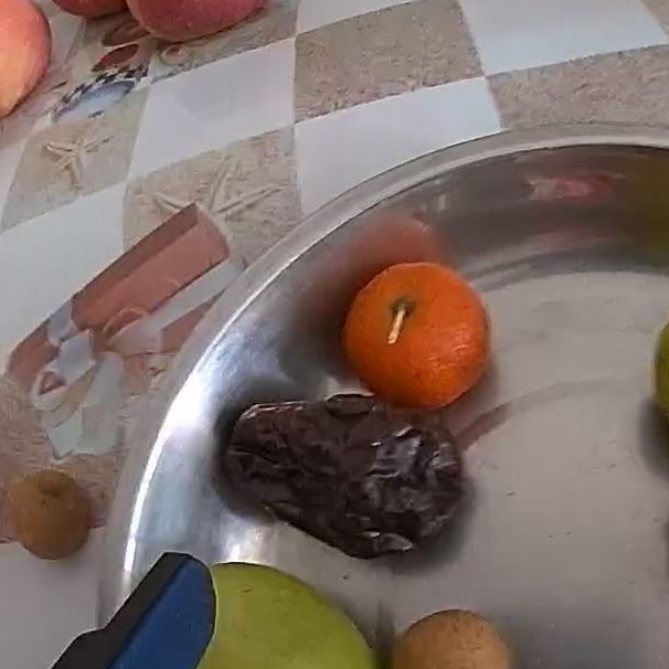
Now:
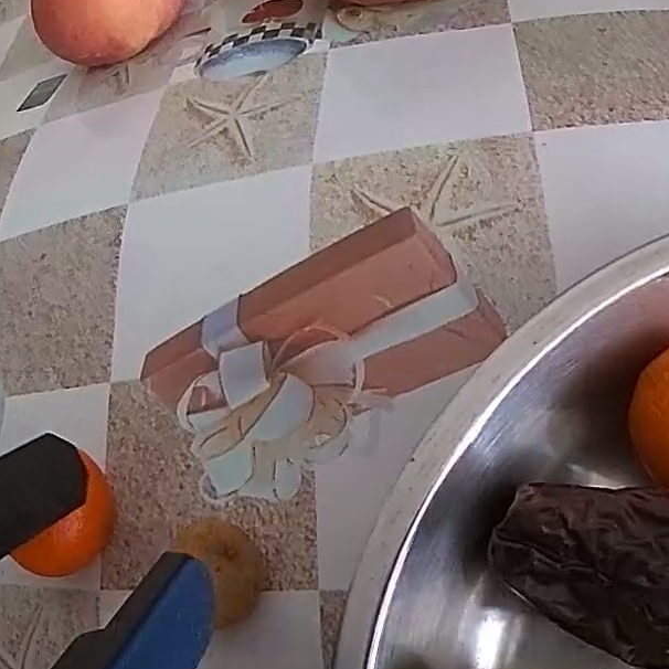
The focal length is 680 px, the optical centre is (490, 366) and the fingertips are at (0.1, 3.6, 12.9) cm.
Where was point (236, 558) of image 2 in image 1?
[57, 497]
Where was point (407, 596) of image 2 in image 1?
[158, 506]
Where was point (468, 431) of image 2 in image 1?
[196, 365]
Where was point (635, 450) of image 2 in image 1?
[352, 367]
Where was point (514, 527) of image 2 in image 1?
[240, 438]
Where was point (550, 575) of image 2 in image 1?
[271, 476]
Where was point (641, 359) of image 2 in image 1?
[357, 289]
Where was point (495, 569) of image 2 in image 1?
[236, 478]
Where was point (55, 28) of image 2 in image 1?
out of view
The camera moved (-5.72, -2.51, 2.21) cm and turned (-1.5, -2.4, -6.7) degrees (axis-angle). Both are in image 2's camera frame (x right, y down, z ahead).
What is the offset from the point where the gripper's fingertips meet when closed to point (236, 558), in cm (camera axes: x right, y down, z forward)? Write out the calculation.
Same point in image 1: (57, 497)
Lens distortion: too large to triangulate
Depth by eye ≈ 13.9 cm
Right of the camera ≈ -5.6 cm
Down from the camera ≈ 4.2 cm
From the fingertips = (right, down, depth) - fingertips = (-5.6, 4.2, 13.9) - (0.1, 3.6, 12.9) = (-5.7, 0.6, 1.0) cm
Between the fingers? no
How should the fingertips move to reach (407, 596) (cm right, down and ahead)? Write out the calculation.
Same point in image 1: (158, 506)
Lens distortion: too large to triangulate
Depth by eye ≈ 12.2 cm
Right of the camera ≈ -1.6 cm
Down from the camera ≈ 4.3 cm
From the fingertips = (right, down, depth) - fingertips = (-1.6, 4.3, 12.2) - (0.1, 3.6, 12.9) = (-1.7, 0.7, -0.7) cm
Between the fingers? yes
